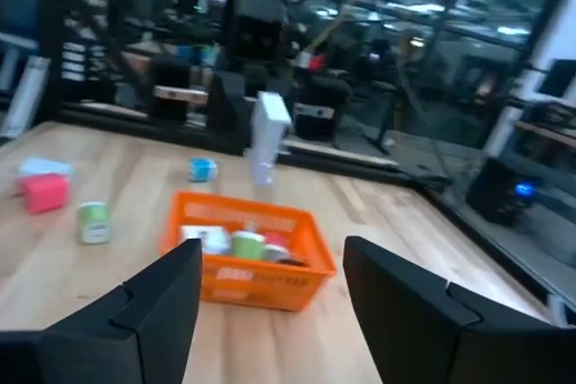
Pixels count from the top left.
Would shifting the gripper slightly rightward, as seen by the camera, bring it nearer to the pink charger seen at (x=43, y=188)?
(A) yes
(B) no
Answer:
B
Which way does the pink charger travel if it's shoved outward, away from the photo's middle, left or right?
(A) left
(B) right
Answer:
A
